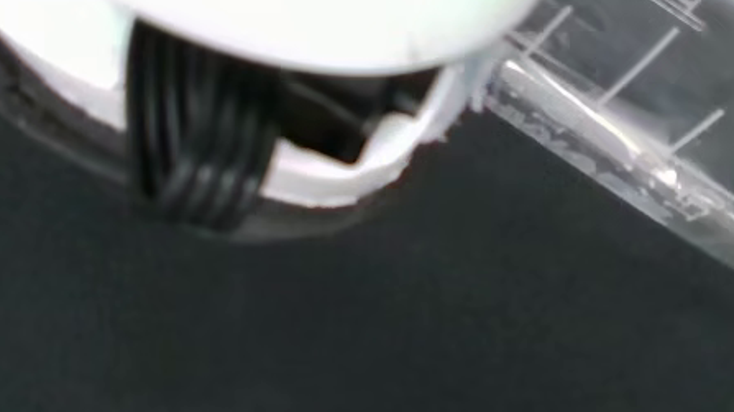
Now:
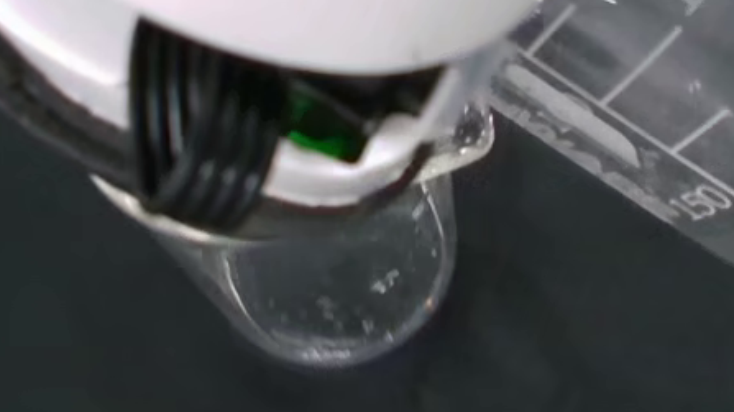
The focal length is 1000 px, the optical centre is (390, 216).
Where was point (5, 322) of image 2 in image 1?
out of view
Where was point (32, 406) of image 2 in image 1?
out of view
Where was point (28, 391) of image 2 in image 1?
out of view
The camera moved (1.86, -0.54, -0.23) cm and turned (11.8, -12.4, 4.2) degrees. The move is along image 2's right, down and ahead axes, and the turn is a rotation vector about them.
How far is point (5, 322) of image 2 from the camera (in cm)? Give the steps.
Same point in image 1: out of view, so can't triangulate
Depth by eye ≈ 26.5 cm
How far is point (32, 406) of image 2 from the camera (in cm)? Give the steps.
Same point in image 1: out of view, so can't triangulate
Depth by eye ≈ 25.6 cm
